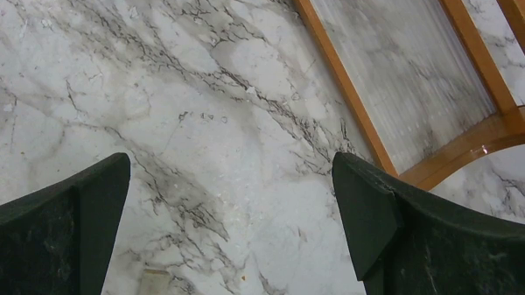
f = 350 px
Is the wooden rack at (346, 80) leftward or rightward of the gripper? right
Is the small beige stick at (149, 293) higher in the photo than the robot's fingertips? no
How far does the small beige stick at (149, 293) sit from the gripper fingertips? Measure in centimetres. 16.9
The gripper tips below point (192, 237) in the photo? no
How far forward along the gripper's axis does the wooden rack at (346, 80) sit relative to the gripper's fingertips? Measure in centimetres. 13.9
